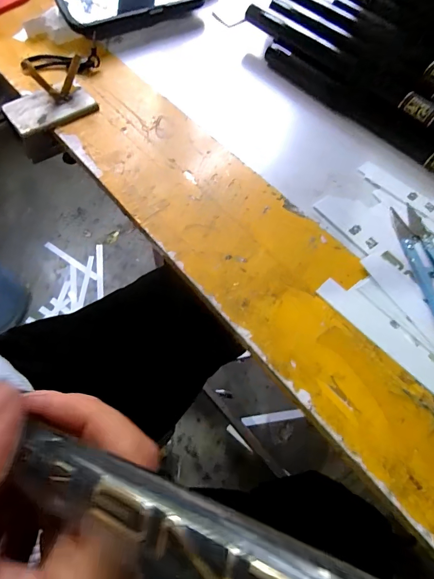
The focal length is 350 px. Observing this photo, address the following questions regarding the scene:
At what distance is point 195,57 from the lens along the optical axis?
1.511 feet

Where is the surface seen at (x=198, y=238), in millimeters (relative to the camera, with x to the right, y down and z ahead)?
(-16, -41, 277)

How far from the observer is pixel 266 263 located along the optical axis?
0.272 m

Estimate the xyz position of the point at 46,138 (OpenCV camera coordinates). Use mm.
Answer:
(-181, -160, 351)

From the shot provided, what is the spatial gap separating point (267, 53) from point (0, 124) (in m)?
1.264

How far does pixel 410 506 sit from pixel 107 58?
47.5 cm

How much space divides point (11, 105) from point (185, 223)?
0.222 metres

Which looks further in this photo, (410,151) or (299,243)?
(410,151)

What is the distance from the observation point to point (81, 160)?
1.017 feet

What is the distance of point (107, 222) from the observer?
1.156 m

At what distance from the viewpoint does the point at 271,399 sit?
0.941 metres

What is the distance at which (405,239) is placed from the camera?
0.285 metres

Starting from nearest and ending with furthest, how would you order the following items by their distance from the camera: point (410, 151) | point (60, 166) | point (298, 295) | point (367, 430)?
point (367, 430) < point (298, 295) < point (410, 151) < point (60, 166)

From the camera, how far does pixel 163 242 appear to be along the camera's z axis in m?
0.274

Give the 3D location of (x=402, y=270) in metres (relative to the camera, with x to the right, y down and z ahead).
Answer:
(0.134, -0.015, 0.275)

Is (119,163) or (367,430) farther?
(119,163)

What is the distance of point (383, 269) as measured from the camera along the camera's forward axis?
0.905 feet

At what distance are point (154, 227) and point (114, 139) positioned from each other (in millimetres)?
113

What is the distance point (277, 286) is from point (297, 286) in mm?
14

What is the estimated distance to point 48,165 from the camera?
1.208 m

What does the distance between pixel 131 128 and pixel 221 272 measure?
0.590 feet

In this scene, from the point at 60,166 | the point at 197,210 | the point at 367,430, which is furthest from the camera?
the point at 60,166

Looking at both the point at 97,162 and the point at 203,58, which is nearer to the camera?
the point at 97,162
